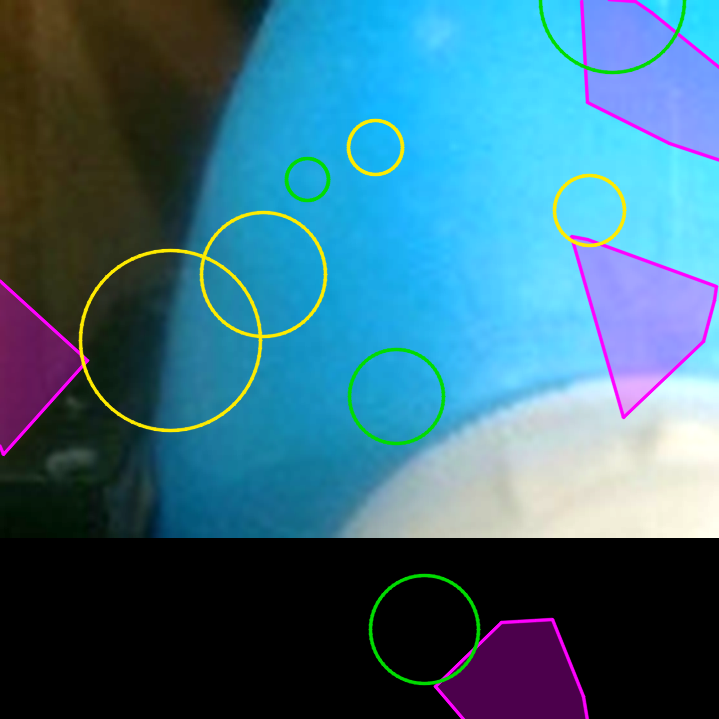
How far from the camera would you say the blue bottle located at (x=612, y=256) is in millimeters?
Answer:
It's about 69 mm away.
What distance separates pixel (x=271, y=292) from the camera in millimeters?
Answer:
75 mm or so.
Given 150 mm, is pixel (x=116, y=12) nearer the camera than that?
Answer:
yes
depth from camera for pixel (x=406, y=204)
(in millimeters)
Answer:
Depth: 72 mm.
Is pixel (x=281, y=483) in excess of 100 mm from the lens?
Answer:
no
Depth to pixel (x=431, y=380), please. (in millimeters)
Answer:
The depth is 69 mm.
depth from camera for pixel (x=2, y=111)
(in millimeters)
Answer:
96 mm.
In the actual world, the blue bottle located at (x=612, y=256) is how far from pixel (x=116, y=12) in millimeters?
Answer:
approx 61 mm
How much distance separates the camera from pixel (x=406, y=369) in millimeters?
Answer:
Pixel (x=406, y=369) sits about 70 mm away.
